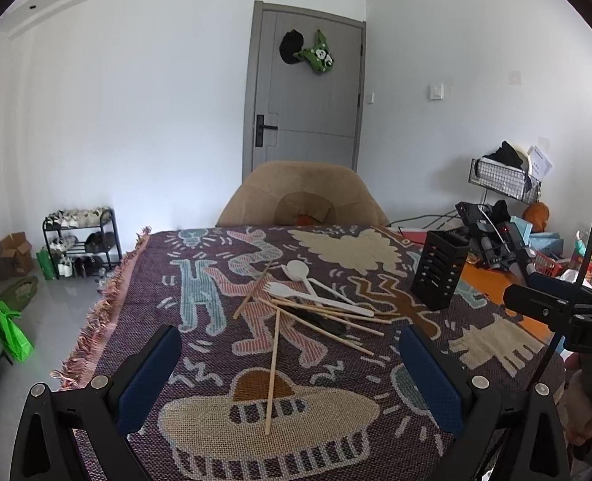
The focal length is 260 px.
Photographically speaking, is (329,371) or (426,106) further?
(426,106)

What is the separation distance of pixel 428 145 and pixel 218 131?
1346 mm

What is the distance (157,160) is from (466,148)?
6.173 ft

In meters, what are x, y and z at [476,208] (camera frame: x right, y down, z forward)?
(0.558, -0.105, 0.659)

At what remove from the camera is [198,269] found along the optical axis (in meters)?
0.47

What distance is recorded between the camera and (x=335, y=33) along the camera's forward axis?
1511 mm

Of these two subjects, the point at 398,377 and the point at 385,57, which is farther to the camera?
the point at 385,57

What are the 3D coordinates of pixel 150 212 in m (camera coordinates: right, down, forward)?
(-1.089, -0.224, 1.734)

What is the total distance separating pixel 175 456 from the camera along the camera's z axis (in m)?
0.16

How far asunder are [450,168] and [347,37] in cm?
136.8

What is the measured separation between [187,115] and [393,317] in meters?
1.77

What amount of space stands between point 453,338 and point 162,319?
44.3 centimetres

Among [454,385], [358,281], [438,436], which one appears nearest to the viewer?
[454,385]

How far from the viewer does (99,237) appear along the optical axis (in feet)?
4.92

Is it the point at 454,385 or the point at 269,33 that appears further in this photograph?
the point at 269,33

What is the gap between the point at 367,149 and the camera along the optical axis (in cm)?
181.2

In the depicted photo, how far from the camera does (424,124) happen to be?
3.910 feet

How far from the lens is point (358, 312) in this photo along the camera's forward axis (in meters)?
0.38

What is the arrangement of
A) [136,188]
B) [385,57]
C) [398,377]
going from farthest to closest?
1. [136,188]
2. [385,57]
3. [398,377]

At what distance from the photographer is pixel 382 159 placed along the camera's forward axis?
1.63 m

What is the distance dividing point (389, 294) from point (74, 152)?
2.20 meters

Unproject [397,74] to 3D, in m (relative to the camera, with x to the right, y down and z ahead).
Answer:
(0.652, -1.062, 1.318)

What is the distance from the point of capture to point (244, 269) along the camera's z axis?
0.48 meters
